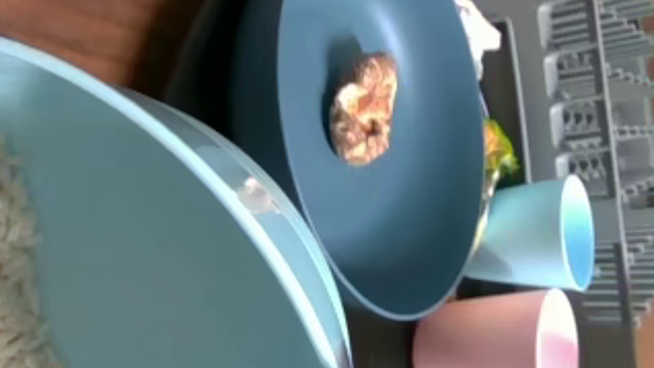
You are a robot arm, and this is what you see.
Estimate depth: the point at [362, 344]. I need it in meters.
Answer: 0.368
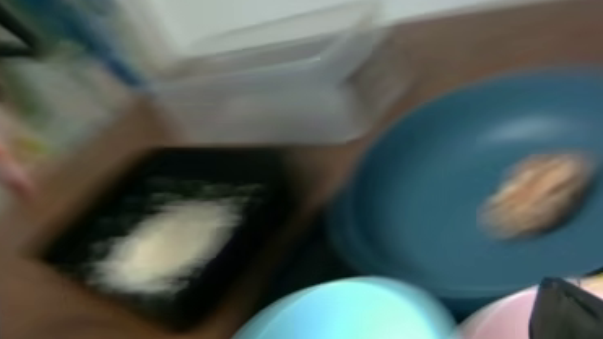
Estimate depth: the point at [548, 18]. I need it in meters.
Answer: 0.545
